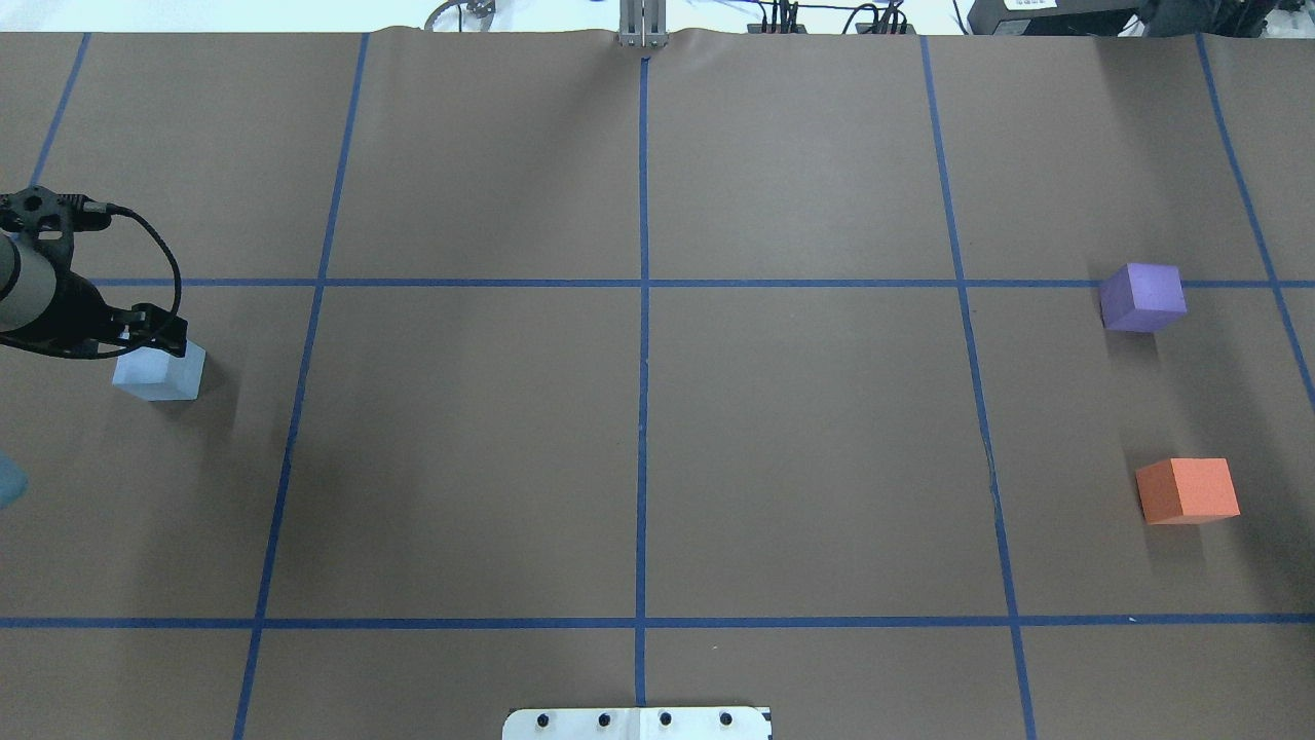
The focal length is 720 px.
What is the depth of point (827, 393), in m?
0.852
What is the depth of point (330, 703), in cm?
72.9
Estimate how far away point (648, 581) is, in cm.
77.3
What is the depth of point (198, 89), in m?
0.993
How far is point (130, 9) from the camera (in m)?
1.184
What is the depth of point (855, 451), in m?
0.827
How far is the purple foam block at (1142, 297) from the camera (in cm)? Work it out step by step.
True span ≈ 7.8 cm
Edges: (1142, 264), (1142, 330)
Apparent span = 330 - 264 = 66 px
Depth = focal length · true span / apparent span = 720 · 7.8 / 66 = 85.1 cm
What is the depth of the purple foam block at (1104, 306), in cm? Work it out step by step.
True span ≈ 6.2 cm
Edges: (1101, 281), (1106, 330)
Apparent span = √((1106 - 1101)² + (330 - 281)²) = 49 px
Depth = focal length · true span / apparent span = 720 · 6.2 / 49 = 91.1 cm
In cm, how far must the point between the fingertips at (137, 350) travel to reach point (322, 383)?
18.1
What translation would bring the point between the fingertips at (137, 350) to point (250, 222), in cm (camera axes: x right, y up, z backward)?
2.2, 17.0, -16.9
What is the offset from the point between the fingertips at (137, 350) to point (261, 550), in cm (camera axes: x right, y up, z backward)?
11.7, -21.7, -2.5
